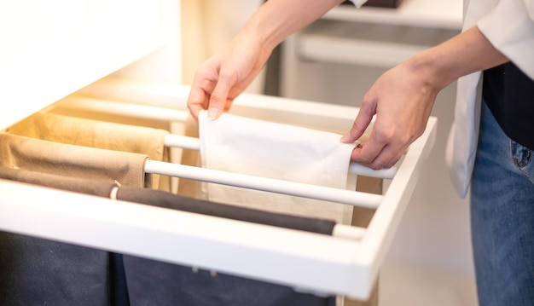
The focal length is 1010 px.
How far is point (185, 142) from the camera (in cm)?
139.7
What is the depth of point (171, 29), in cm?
156.9
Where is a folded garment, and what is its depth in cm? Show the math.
Position in the image: (275, 163)
Endpoints: (200, 142), (354, 185)
Size in pixels = √((354 − 200)² + (185 − 142)²) = 160 px
Actual size ≈ 21.6 cm
Distance = focal length × actual size ÷ size in pixels = 1010 × 21.6 ÷ 160 = 136.3 cm
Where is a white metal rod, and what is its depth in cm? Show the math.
Position in the image: (181, 118)
Endpoints: (60, 102), (391, 176)
Size in pixels = √((391 − 60)² + (176 − 102)²) = 339 px
Actual size ≈ 48.9 cm
Distance = focal length × actual size ÷ size in pixels = 1010 × 48.9 ÷ 339 = 145.7 cm
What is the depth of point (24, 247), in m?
1.227
